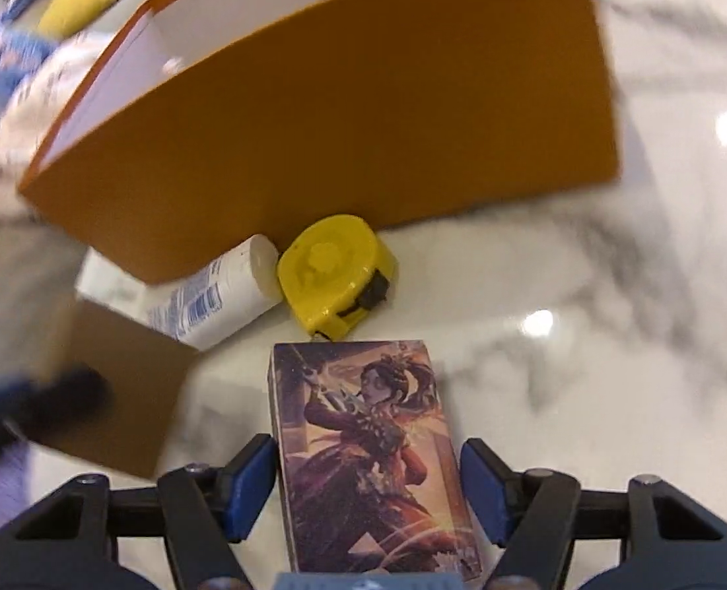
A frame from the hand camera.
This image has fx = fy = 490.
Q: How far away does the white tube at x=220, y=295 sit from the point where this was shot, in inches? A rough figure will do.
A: 9 in
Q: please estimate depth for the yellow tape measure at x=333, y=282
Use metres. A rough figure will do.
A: 0.21 m
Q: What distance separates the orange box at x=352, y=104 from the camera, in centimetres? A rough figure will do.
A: 18 cm
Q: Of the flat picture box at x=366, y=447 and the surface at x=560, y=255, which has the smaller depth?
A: the flat picture box at x=366, y=447
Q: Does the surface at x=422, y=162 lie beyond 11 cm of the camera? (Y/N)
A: Y
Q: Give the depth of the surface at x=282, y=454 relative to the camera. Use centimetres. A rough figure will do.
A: 13 cm
